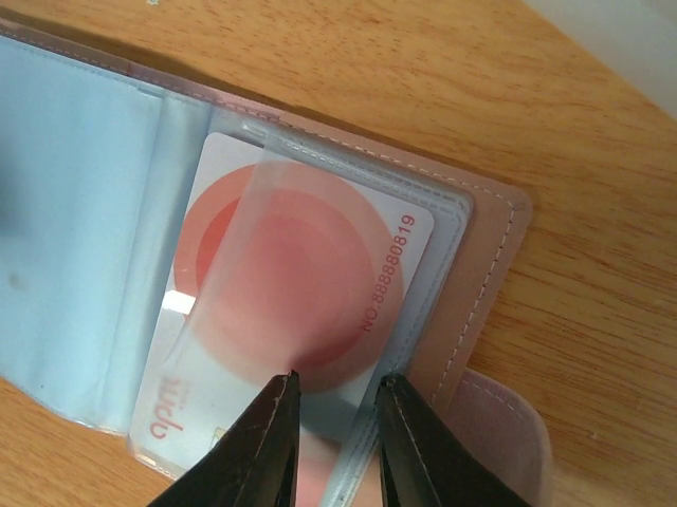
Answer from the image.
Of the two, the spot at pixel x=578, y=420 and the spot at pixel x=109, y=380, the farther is the spot at pixel x=109, y=380.
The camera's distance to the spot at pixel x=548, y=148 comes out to 8.3 cm.
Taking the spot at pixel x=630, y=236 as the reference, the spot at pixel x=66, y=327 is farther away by 3.2 cm.
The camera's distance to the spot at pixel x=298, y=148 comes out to 9.3 cm.
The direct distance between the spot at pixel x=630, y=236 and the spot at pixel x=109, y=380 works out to 12.9 cm.
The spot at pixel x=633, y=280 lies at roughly 8.2 cm from the camera.
